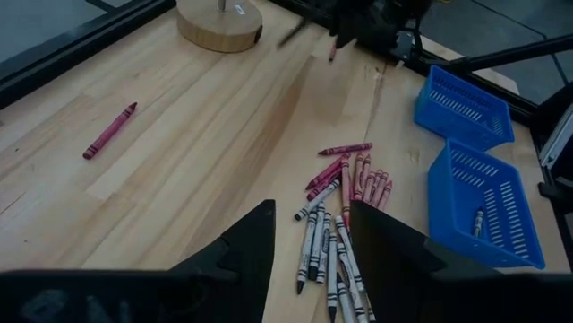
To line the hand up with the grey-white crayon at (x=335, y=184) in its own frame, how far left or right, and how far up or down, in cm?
Right by 4.8 cm / down by 9.3 cm
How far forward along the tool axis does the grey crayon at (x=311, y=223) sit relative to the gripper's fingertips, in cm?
18.7 cm
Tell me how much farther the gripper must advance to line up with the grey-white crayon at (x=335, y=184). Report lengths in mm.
239 mm
